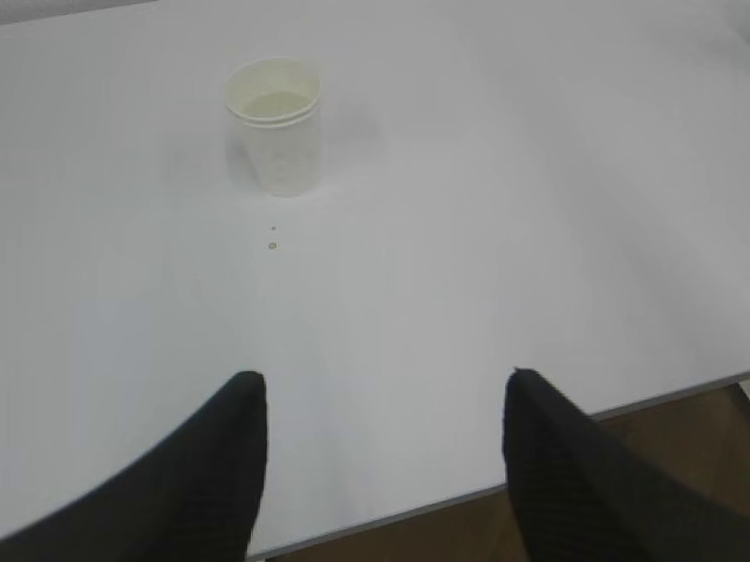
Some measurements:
1. Could a parallel gripper set to 2.3 centimetres close around the cup at (x=272, y=93)?
no
2. What's the range from the camera to the cup at (x=272, y=93)? Report lengths in centimetres. Roughly is fine. Say it as you would aloud.
forty-six centimetres
3. Tell me how long the cup at (x=272, y=93) is, end to end. Report lengths in centimetres. Roughly is fine. Say it as you would aloud.
eleven centimetres
